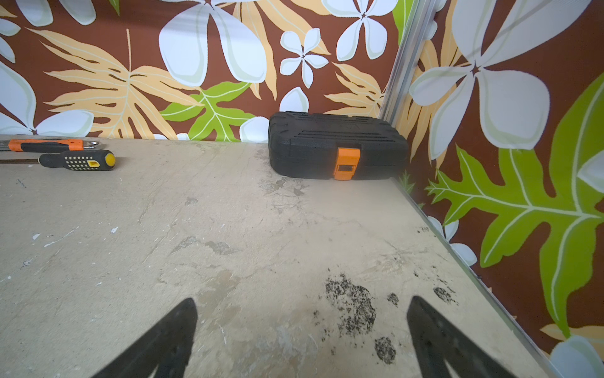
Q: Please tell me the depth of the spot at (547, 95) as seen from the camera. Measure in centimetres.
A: 23.1 centimetres
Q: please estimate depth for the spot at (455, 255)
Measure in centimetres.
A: 27.6 centimetres
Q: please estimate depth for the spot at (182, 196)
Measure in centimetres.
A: 30.0 centimetres
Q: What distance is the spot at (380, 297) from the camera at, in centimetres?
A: 22.1 centimetres
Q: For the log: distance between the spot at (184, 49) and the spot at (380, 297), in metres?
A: 0.474 metres
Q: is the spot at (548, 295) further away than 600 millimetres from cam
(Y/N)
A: N
